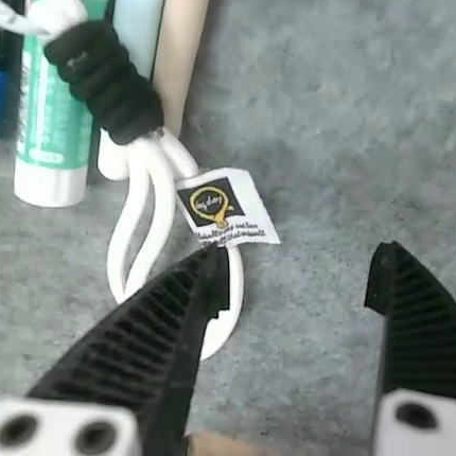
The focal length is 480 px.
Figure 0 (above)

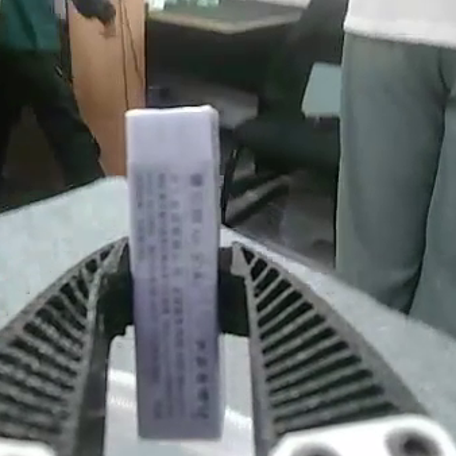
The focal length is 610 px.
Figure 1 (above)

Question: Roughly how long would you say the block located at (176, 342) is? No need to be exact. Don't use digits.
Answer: Seven centimetres.

